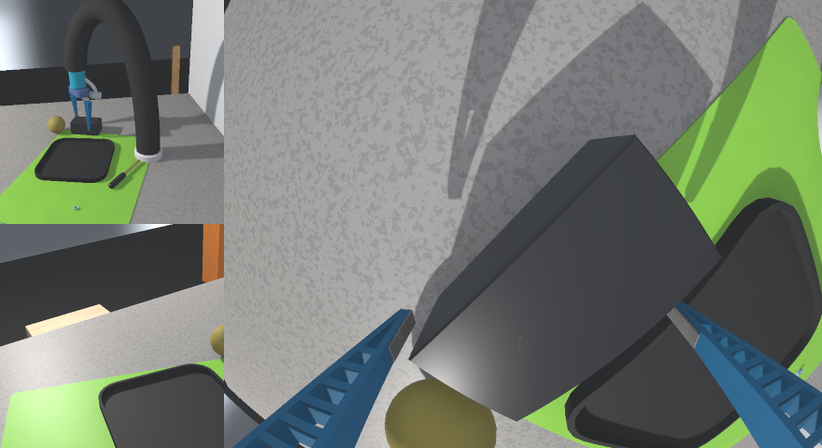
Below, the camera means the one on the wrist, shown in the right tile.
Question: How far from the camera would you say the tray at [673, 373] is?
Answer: 15.4 cm

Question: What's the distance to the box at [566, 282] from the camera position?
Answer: 7.8 cm

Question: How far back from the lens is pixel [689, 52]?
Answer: 10.3 cm

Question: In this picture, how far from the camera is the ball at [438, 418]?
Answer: 10.4 cm

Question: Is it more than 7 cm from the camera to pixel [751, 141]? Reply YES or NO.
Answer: YES

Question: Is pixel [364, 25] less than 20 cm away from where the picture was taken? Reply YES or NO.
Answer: YES

